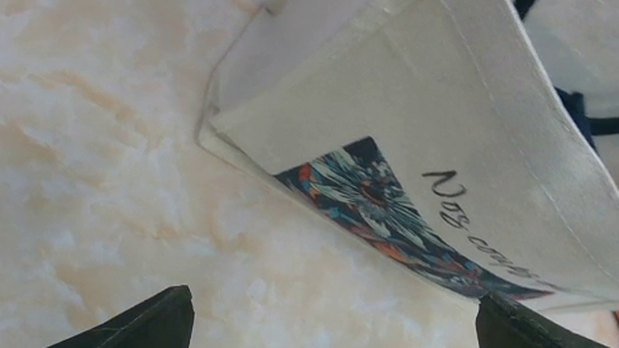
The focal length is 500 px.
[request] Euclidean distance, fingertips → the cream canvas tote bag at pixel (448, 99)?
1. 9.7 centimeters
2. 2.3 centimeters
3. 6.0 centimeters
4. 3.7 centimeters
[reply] 1
